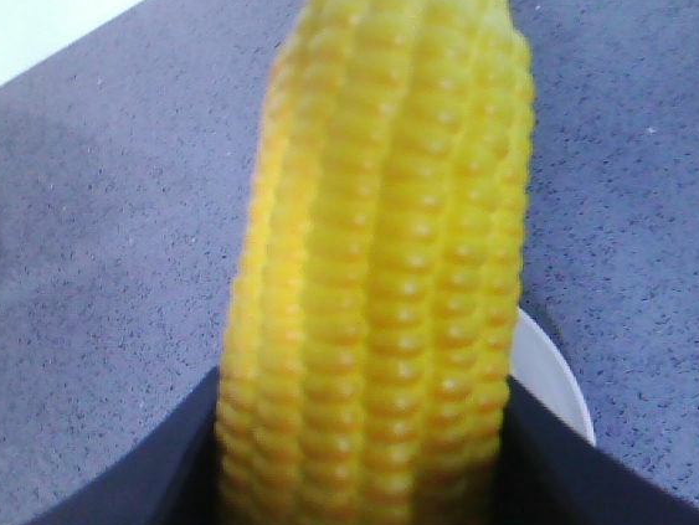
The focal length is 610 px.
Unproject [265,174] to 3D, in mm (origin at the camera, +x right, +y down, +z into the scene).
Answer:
(-12, -13, 88)

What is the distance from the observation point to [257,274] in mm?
86

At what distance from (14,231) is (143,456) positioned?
488mm

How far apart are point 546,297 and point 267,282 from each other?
27.6 cm

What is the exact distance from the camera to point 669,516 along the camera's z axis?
69 millimetres

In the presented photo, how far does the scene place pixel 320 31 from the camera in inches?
3.23

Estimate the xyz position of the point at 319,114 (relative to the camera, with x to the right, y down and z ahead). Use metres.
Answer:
(-0.004, -0.020, 0.081)

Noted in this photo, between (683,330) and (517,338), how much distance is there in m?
0.080

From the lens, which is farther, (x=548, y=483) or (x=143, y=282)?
(x=143, y=282)

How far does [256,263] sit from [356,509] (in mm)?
36

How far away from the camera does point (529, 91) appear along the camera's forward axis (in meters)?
0.090

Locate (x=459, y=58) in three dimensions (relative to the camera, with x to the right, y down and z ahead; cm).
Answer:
(1.5, -2.7, 8.0)

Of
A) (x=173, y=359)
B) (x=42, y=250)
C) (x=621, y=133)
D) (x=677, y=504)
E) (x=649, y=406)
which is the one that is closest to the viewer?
(x=677, y=504)

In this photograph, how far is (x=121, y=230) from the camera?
0.460 m

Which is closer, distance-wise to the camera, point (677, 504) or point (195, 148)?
point (677, 504)

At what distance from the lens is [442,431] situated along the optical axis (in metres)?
0.084

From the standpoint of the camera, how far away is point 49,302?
0.473m

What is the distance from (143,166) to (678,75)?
361mm

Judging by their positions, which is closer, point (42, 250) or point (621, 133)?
point (621, 133)

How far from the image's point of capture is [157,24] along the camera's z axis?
19.05 inches

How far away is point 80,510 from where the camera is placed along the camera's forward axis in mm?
71

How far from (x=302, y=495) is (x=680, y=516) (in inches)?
1.76

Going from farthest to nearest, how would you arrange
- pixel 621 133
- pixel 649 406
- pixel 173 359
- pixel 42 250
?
pixel 42 250 → pixel 173 359 → pixel 621 133 → pixel 649 406
